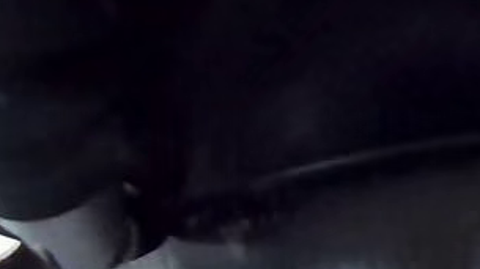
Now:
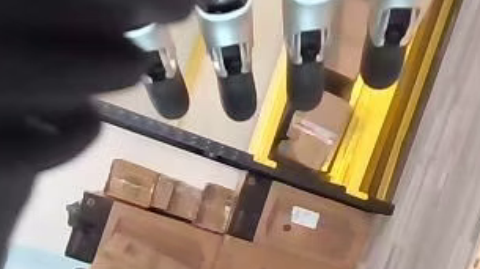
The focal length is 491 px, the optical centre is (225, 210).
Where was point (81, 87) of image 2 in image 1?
on the gripper
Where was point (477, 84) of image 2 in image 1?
hidden
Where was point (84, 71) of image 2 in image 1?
on the gripper
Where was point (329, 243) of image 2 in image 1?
out of view
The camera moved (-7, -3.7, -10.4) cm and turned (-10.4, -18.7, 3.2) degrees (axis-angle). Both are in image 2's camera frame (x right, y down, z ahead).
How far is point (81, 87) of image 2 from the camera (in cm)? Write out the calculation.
Same point in image 1: it moves with the camera, so can't triangulate
Depth ~ 6.2 cm
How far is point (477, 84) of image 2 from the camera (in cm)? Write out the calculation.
Same point in image 1: hidden, so can't triangulate
Depth ~ 155.2 cm
